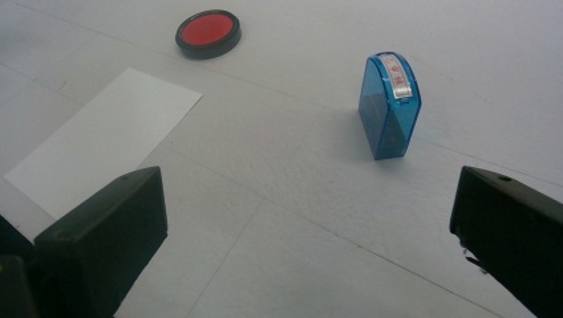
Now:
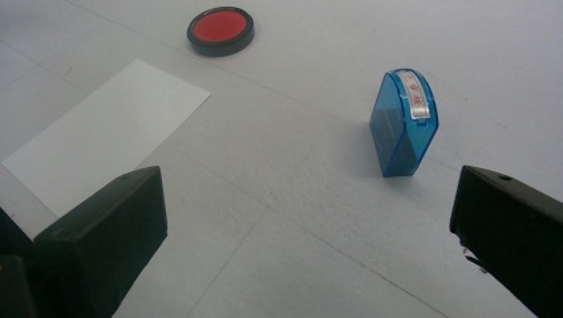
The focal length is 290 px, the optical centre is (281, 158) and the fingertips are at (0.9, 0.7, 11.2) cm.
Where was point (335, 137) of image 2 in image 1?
[325, 126]
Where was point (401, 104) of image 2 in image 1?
[384, 86]
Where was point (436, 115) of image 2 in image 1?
[418, 94]
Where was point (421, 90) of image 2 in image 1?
[402, 71]
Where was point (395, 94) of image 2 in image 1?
[377, 78]
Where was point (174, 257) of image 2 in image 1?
[176, 253]
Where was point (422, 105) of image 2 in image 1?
[404, 85]
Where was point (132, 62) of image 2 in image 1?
[124, 71]
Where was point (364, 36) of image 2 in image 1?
[348, 27]
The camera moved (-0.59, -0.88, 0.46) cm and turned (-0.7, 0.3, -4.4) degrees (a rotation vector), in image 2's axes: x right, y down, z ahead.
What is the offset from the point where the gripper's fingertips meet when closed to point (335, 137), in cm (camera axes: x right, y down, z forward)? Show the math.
Same point in image 1: (325, 126)
Lens distortion: small
Without the rotation = (325, 126) rotated by (0.7, -0.3, 4.4) degrees = (326, 126)
Disparity in y = 126 - 137 = -11 px
Pixels from centre = 126 - 158 = -32 px
Depth = (focal length · move down - pixels from centre · move ahead) / disparity = (290 · (-0.88) - (-32) · 0.46) / (-11) = (-255.2 - (-14.72)) / (-11) = -240.48 / (-11) = 21.9 cm
Right of the camera = (x - centre x) · depth / focal length = (335 - 281) · 21.9 / 290 = 4.1 cm
Down from the camera = (y - centre y) · depth / focal length = (137 - 158) · 21.9 / 290 = -1.6 cm
Offset = (right, down, depth) - fingertips = (4.1, -1.6, 21.9) - (0.9, 0.7, 11.2) = (3.2, -2.3, 10.7) cm
Between the fingers? no
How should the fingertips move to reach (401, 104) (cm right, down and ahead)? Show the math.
Same point in image 1: (384, 86)
Lens distortion: small
Without the rotation = (384, 86) rotated by (0.7, -0.3, 4.4) degrees = (388, 90)
Disparity in y = 90 - 104 = -14 px
Pixels from centre = 90 - 158 = -68 px
Depth = (focal length · move down - pixels from centre · move ahead) / disparity = (290 · (-0.88) - (-68) · 0.46) / (-14) = (-255.2 - (-31.28)) / (-14) = -223.92 / (-14) = 16.0 cm
Right of the camera = (x - centre x) · depth / focal length = (401 - 281) · 16.0 / 290 = 6.6 cm
Down from the camera = (y - centre y) · depth / focal length = (104 - 158) · 16.0 / 290 = -3.0 cm
Offset = (right, down, depth) - fingertips = (6.6, -3.0, 16.0) - (0.9, 0.7, 11.2) = (5.7, -3.7, 4.8) cm
Between the fingers? no
